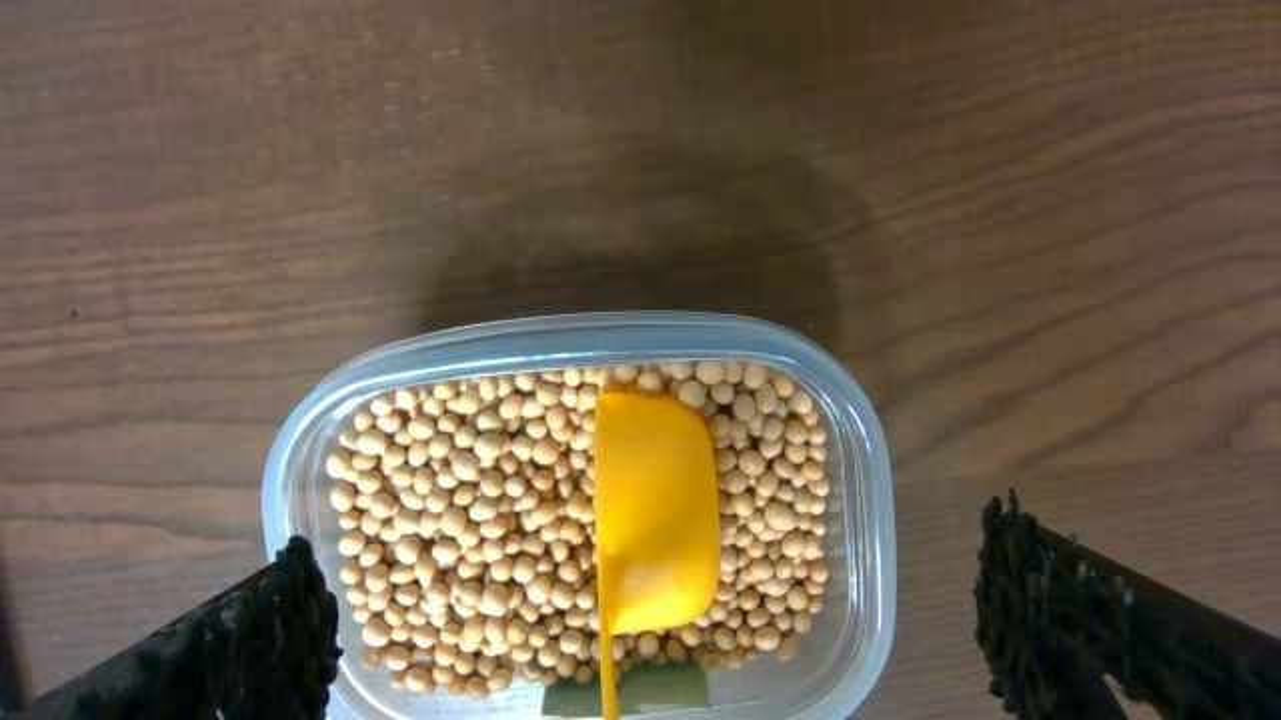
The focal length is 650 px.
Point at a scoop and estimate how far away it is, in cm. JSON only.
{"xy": [655, 467], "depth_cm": 16.6}
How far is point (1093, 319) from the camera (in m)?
0.227
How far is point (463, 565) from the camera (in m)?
0.181
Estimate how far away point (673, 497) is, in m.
0.166
